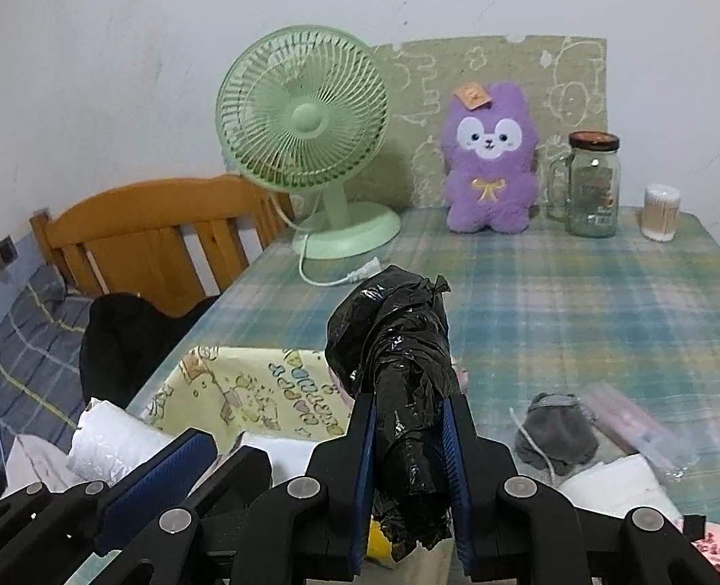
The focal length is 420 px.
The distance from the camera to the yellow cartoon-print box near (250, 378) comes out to 290 millimeters.
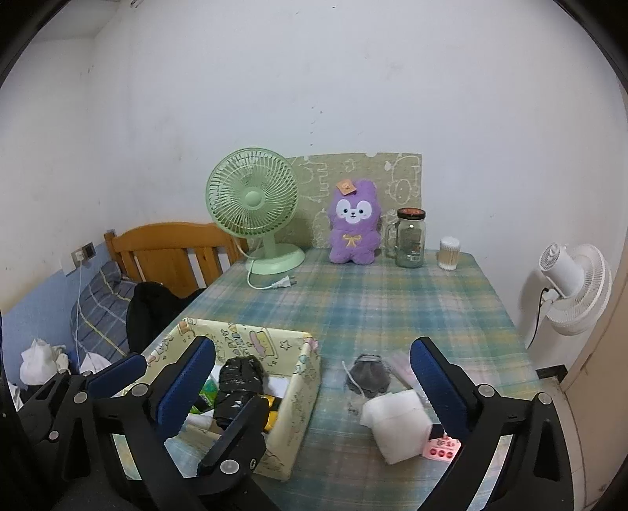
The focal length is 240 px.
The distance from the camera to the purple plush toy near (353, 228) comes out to 593 millimeters.
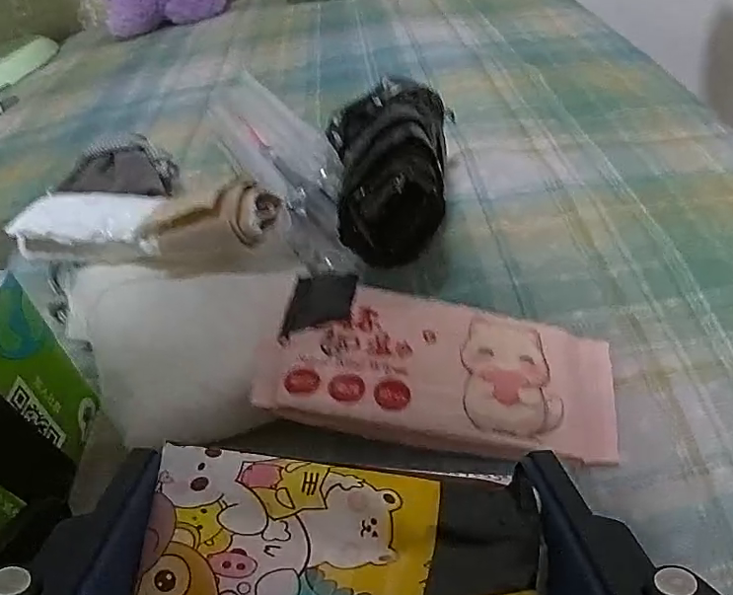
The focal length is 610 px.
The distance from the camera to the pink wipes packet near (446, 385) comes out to 144 millimeters.
